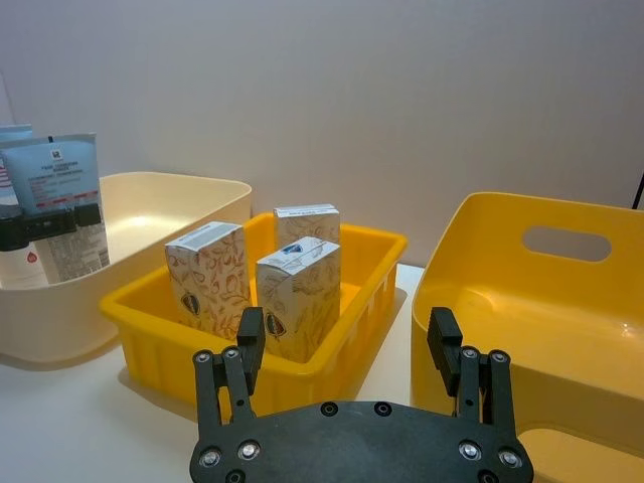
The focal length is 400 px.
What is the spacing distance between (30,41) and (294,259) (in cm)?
68.5

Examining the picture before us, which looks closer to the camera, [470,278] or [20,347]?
[20,347]

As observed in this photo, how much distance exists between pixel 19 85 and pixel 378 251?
72.3cm

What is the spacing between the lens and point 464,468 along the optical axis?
101 millimetres

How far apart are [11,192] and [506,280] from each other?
1.723 ft

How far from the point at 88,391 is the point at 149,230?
13.38 inches

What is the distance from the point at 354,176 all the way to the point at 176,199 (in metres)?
0.29

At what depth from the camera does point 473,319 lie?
411 millimetres

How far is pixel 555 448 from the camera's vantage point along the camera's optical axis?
0.831 ft

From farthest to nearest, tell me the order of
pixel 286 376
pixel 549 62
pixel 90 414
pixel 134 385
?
1. pixel 549 62
2. pixel 134 385
3. pixel 90 414
4. pixel 286 376

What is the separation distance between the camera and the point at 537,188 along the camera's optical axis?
1.427 ft

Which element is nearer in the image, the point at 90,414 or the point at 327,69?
the point at 90,414

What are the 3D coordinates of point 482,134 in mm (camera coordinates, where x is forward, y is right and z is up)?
(436, 176, 119)

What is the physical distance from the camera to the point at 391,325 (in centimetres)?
39.4

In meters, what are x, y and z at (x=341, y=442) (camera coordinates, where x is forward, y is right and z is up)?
(0.108, 0.005, -0.055)

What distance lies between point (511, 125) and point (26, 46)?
30.16 inches

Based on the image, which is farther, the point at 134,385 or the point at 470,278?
the point at 470,278

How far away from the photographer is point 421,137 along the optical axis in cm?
46.2

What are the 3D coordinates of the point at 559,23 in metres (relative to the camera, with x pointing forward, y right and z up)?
(0.377, 0.227, 0.210)

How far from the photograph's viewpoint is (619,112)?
1.258ft

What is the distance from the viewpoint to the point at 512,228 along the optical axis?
0.42 metres

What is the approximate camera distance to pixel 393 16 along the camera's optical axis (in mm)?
427

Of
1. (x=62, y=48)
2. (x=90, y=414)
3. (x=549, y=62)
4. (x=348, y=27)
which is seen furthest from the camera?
(x=62, y=48)
